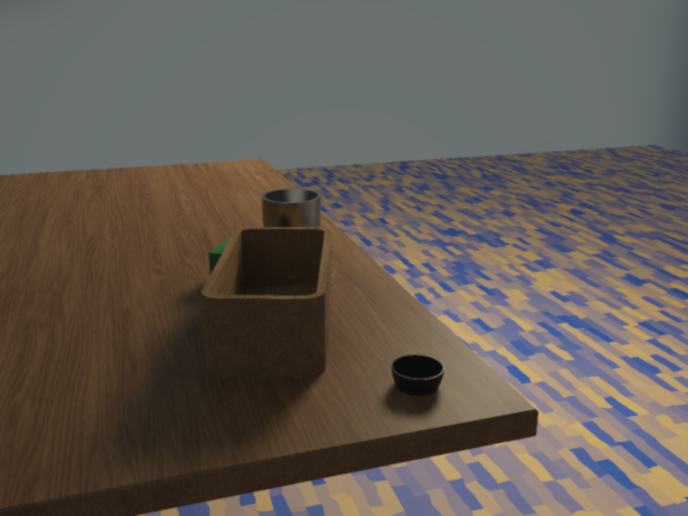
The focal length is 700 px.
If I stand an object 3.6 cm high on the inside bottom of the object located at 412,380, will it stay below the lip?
No
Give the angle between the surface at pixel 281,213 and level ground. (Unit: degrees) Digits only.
90
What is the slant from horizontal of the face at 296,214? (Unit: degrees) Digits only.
90
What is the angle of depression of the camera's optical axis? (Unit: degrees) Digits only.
19
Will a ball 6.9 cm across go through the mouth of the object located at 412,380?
No
